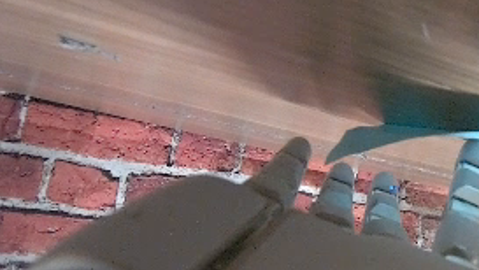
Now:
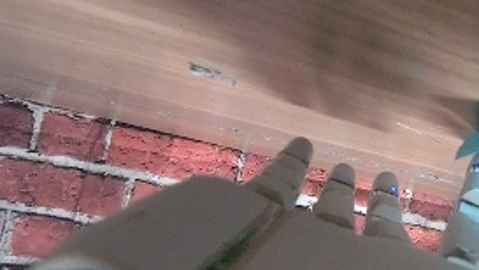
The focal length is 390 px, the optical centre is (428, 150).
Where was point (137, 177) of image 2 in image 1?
[58, 157]
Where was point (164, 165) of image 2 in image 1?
[87, 144]
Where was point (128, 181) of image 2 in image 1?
[48, 161]
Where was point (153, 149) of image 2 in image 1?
[75, 127]
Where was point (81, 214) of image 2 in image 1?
out of view
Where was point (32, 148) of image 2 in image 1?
out of view
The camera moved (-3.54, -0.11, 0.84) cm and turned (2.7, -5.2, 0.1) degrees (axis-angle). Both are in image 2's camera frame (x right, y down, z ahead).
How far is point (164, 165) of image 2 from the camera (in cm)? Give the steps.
Same point in image 1: (87, 144)
Lens distortion: small
With the camera's turn undone = (87, 144) rotated by (-2.7, 5.2, -0.1) degrees = (145, 163)
Disparity in x = 145 − 164 = -19 px
Pixels from centre = 145 − 428 = -283 px
Depth = (focal length × move right − pixels from centre × move ahead) ÷ disparity = (390 × (-3.54) − (-283) × 0.84) ÷ (-19) = (-1380.6 − (-237.72)) ÷ (-19) = -1142.88 ÷ (-19) = 60.2 cm
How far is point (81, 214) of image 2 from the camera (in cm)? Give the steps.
Same point in image 1: out of view, so can't triangulate
Depth ≈ 59.1 cm
